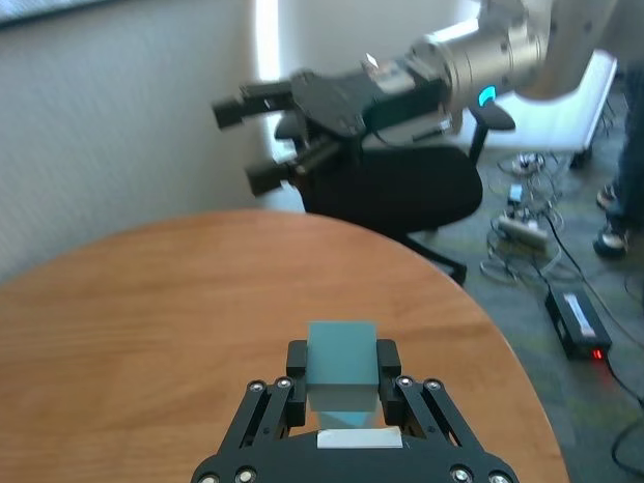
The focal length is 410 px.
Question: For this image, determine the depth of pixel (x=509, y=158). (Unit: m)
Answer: 2.2

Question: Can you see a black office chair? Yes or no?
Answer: Yes

